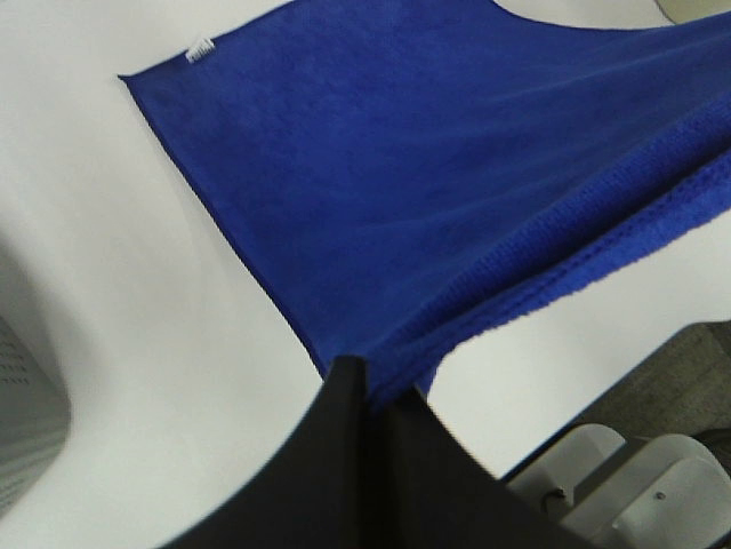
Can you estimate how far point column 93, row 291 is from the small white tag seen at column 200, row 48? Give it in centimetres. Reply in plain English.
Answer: The actual distance between the small white tag seen at column 200, row 48 and point column 93, row 291 is close to 22.2 cm.
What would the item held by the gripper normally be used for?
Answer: Drying or wiping things
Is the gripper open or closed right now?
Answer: Closed, pinching the cloth
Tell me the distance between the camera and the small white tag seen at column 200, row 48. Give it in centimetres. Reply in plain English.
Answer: From where the picture was taken, the small white tag seen at column 200, row 48 is about 49.0 cm away.
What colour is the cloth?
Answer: Dark blue
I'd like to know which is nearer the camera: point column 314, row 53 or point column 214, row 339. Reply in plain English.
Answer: Of point column 314, row 53 and point column 214, row 339, nearest the camera position is point column 214, row 339.
